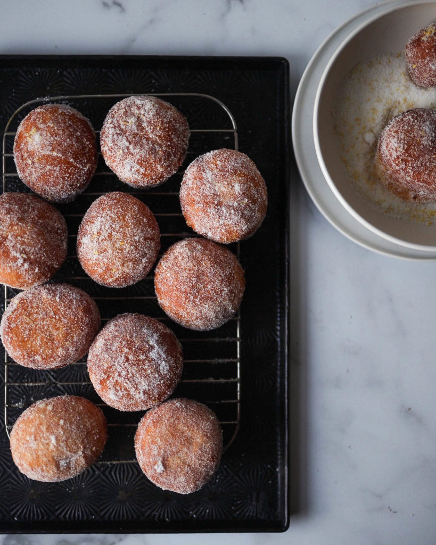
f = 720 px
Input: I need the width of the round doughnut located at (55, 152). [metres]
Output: 0.066
